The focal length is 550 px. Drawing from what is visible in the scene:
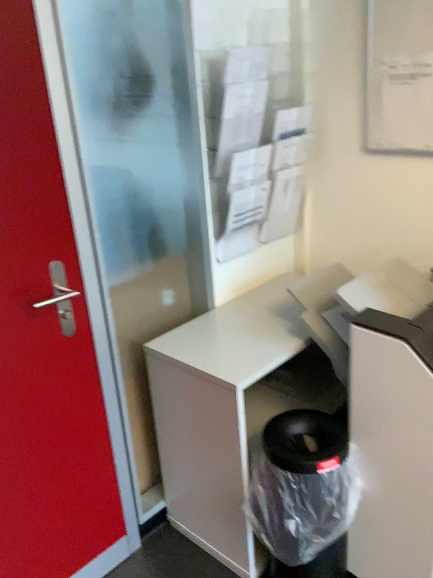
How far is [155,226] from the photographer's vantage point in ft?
9.07

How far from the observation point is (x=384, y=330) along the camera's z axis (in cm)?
146

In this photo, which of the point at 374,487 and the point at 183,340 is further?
the point at 183,340

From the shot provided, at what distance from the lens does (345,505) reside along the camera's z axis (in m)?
1.56

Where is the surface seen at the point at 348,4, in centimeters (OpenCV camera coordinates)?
(46, -98, 191)

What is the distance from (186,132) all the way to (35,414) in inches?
39.5

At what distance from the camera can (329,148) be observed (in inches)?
84.1

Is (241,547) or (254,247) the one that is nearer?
(241,547)

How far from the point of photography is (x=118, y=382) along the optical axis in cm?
179

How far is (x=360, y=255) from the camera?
2198mm

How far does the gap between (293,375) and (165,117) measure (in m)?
1.11

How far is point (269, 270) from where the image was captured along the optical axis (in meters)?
2.24

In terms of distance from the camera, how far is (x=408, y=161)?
1922mm

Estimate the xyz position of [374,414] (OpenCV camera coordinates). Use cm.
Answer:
(44, 35, 153)

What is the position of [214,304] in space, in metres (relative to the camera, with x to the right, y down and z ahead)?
(-0.01, 0.06, 2.10)

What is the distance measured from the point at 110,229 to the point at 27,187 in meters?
0.52

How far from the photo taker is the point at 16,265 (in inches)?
56.7

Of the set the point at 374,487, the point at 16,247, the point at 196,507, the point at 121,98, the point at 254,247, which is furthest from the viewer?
the point at 254,247

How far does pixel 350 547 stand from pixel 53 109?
1578 mm

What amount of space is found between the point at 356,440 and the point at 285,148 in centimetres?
105

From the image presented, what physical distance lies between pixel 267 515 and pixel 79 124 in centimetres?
123

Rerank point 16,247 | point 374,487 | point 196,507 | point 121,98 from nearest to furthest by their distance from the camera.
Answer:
point 16,247, point 374,487, point 121,98, point 196,507

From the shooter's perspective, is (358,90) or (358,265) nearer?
(358,90)
